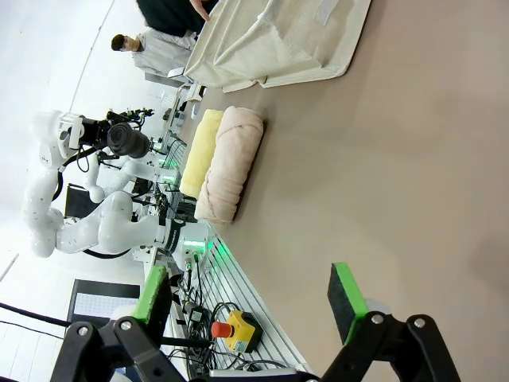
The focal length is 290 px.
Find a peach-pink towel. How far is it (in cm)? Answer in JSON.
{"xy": [231, 162], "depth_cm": 48.5}
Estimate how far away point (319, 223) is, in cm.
32.0
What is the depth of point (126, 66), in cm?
416.7
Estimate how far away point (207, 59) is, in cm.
55.2
